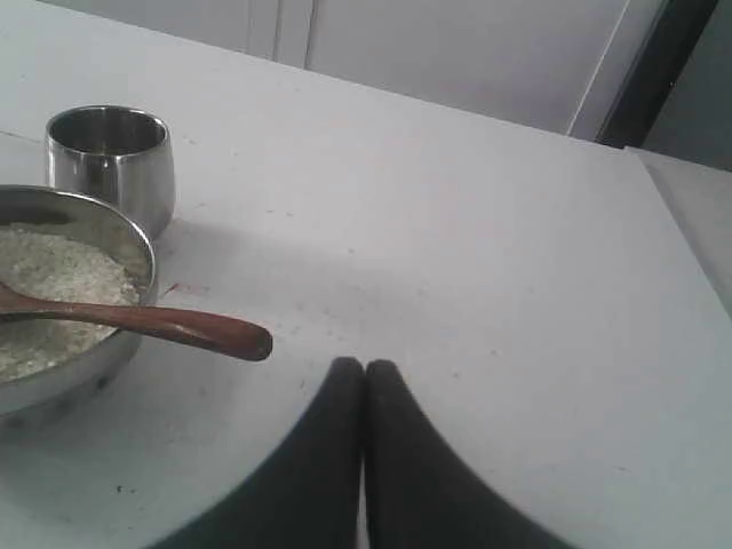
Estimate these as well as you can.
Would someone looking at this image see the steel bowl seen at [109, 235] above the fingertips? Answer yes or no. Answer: Yes.
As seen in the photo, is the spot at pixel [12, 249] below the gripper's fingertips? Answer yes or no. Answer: No.
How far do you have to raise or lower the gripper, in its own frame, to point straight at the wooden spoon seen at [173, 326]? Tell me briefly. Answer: Move the gripper 43 mm down.
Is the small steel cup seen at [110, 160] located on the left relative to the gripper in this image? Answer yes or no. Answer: Yes
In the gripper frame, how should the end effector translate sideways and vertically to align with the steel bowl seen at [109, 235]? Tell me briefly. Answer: The gripper should go 137 mm left and 30 mm down.
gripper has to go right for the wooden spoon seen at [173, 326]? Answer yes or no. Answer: No
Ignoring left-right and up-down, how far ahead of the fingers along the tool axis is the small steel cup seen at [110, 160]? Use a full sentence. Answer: Looking down the gripper's axis, the fingertips are behind the small steel cup seen at [110, 160] by 237 mm.
